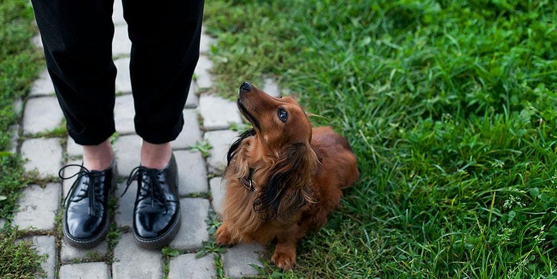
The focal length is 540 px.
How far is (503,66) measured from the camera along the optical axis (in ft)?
10.7

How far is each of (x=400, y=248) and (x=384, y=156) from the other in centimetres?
63

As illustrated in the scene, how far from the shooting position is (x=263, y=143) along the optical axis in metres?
2.22

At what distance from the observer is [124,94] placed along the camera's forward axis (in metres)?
3.43

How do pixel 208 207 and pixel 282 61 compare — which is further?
pixel 282 61

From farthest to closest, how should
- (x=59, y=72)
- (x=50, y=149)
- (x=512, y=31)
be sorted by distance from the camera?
(x=512, y=31) > (x=50, y=149) > (x=59, y=72)

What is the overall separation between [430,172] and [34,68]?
2.58 meters

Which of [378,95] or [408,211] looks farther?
[378,95]

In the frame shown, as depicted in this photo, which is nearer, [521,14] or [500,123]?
[500,123]

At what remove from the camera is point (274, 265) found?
2.53 metres

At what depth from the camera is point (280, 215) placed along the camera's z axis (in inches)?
92.2

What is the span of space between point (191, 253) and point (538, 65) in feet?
7.72

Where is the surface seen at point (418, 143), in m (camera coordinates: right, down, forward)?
(0.78, 0.02, 3.03)

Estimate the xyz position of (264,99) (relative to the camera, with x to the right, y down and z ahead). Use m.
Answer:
(-0.06, -0.16, 2.18)

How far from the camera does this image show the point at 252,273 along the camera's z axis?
2502 mm

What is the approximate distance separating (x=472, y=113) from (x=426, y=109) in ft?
0.87

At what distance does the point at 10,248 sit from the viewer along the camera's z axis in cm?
243

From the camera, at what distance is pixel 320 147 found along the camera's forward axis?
2.62 meters

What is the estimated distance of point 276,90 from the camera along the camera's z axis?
3.57 m

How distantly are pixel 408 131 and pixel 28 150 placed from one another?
217 centimetres

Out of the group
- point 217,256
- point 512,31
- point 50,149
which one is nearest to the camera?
point 217,256

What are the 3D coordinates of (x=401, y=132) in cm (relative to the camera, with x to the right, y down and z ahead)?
(72, -4, 314)

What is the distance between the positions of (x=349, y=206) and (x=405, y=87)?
1061 mm
